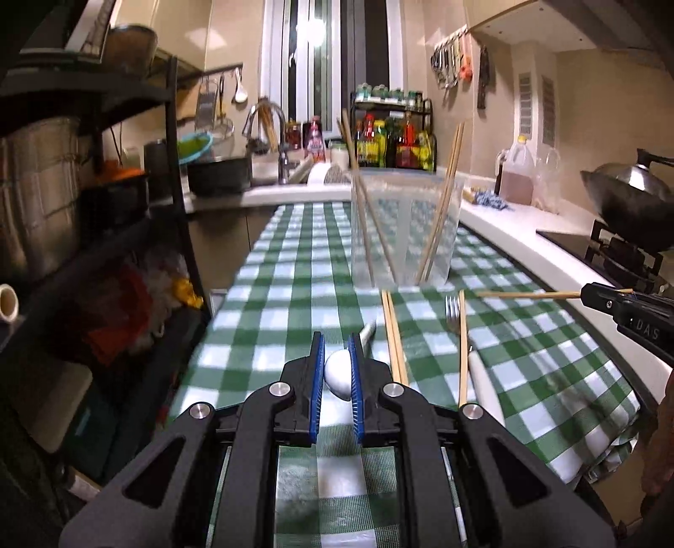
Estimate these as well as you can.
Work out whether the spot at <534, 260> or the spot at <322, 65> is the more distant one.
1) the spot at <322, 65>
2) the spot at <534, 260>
1

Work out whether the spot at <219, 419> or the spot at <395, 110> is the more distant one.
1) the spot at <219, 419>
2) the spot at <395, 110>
2

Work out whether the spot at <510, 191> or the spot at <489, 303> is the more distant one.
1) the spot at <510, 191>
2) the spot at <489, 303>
1

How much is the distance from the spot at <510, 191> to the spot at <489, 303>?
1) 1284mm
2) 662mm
2

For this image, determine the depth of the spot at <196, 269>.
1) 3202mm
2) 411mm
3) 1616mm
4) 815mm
4

